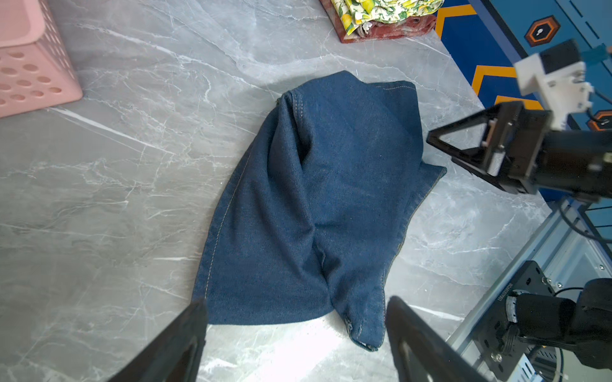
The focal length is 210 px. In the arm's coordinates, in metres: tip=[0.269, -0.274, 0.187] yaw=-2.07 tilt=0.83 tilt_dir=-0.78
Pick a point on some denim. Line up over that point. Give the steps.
Denim: pixel (332, 180)
Going straight down, the gripper lands at: (254, 282)
Error right in the picture ≈ 0.094 m
Error up in the picture ≈ 0.116 m
Picture right, in the arm's axes = (cos(yaw), sin(yaw)) = (cos(-2.07), sin(-2.07)) = (-0.479, -0.878)
Picture up, in the arm's axes = (-sin(yaw), cos(yaw)) = (0.878, -0.479)
Move = error right × picture right + error up × picture up = 0.094 × (-0.479, -0.878) + 0.116 × (0.878, -0.479) = (0.057, -0.138) m
Target = tip + move = (0.269, -0.274) + (0.057, -0.138) = (0.326, -0.412) m
Length of the move = √(0.057² + (-0.138)²) = 0.149 m
Already lined up (within 0.02 m)? 0.149 ≥ 0.02, so no
